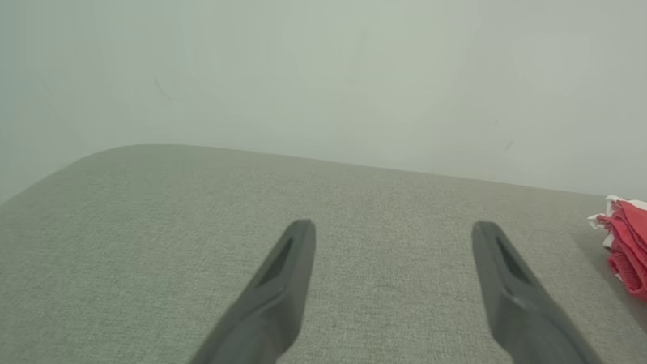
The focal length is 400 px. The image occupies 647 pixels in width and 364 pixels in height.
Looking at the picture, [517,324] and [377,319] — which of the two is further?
[377,319]

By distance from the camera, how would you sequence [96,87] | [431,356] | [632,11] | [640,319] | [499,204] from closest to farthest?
[431,356], [640,319], [499,204], [632,11], [96,87]

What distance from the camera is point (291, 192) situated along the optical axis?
411mm

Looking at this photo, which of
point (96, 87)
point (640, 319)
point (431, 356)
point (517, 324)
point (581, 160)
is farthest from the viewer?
point (96, 87)

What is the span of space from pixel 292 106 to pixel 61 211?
1.224 feet

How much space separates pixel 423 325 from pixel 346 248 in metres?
0.094

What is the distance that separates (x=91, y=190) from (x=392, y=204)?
29.3cm

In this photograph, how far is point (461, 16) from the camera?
570 mm

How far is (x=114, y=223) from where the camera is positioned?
0.357 m

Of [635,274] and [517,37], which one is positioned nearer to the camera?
[635,274]

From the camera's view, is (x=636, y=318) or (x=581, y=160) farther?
(x=581, y=160)

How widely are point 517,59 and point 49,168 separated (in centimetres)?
83.1

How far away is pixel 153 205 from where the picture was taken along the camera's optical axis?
0.383 metres

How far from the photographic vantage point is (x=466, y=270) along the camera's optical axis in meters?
0.298

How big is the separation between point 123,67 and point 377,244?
55.5 cm

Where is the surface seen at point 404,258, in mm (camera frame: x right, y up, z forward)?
(65, -60, 310)

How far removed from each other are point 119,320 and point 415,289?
193 mm

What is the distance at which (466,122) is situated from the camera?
63.5 cm

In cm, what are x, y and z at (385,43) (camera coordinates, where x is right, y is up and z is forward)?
(9.7, 21.3, 60.3)

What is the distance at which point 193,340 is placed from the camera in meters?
0.247

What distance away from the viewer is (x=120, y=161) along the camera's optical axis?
1.590 feet

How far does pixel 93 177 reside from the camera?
0.443 m

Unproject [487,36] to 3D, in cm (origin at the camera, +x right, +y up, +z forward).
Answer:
(24.9, 22.1, 57.6)
